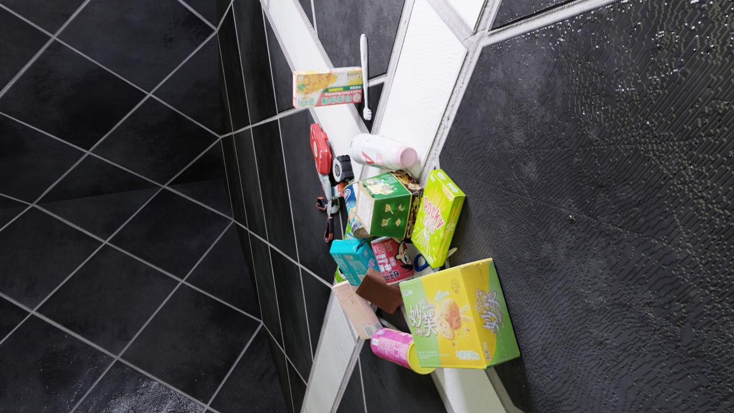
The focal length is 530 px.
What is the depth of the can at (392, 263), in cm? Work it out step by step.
Edges: (382, 236), (399, 282)
Physical size parallel to the image plane ~ 9.8 cm
Apparent size = sqrt((399 - 382)**2 + (282 - 236)**2) = 49 px
Distance from the camera = focal length * physical size / apparent size = 530 * 9.8 / 49 = 106.0 cm
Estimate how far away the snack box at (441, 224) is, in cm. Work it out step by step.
Edges: (449, 177), (425, 259)
Physical size parallel to the image plane ~ 15.0 cm
Apparent size = sqrt((449 - 425)**2 + (259 - 177)**2) = 85 px
Distance from the camera = focal length * physical size / apparent size = 530 * 15.0 / 85 = 93.5 cm
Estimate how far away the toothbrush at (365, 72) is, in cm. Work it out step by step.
Edges: (363, 33), (367, 120)
Physical size parallel to the image plane ~ 18.7 cm
Apparent size = sqrt((367 - 363)**2 + (120 - 33)**2) = 87 px
Distance from the camera = focal length * physical size / apparent size = 530 * 18.7 / 87 = 113.9 cm
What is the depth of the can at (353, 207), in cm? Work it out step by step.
Edges: (349, 184), (362, 238)
Physical size parallel to the image plane ~ 12.3 cm
Apparent size = sqrt((362 - 349)**2 + (238 - 184)**2) = 56 px
Distance from the camera = focal length * physical size / apparent size = 530 * 12.3 / 56 = 116.4 cm
